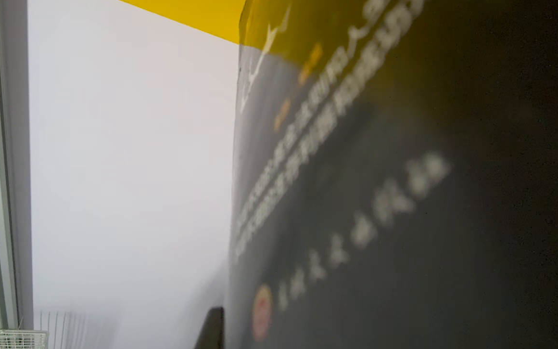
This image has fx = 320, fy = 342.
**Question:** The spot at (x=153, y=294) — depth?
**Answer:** Estimated at 61.0 cm.

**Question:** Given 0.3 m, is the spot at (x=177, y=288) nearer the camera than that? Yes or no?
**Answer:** no

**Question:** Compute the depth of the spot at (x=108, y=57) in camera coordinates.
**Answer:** About 27.0 cm.

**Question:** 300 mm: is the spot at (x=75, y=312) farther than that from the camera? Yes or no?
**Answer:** yes

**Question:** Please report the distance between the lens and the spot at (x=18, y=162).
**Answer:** The spot at (x=18, y=162) sits about 33.4 cm away.

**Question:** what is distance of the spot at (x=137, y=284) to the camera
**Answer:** Looks like 57.2 cm.

